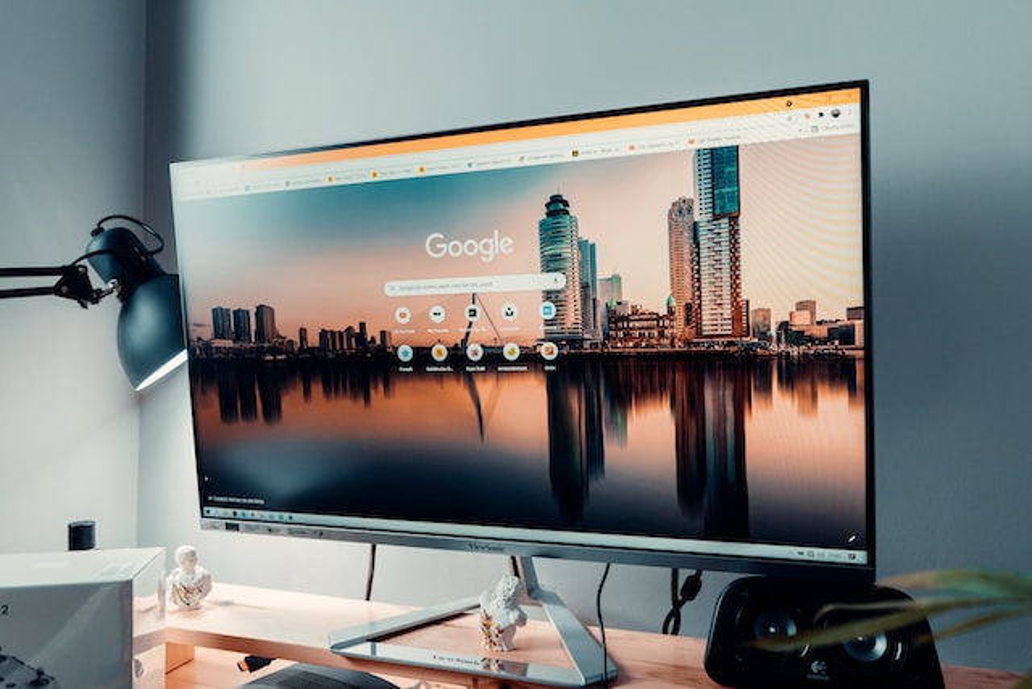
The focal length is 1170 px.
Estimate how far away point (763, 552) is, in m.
1.074
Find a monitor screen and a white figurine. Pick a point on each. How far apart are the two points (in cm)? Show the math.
Monitor screen: at (544, 334), depth ≈ 113.9 cm
White figurine: at (502, 613), depth ≈ 113.9 cm
Offset in the image plane ≈ 27.5 cm
Depth offset = 113.9 − 113.9 = 0.0 cm
Total distance = √(offset in the image plane² + depth offset²) = √(27.5² + 0.0²) = 27.5 cm
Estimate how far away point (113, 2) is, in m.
1.539
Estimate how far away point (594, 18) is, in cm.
132.0
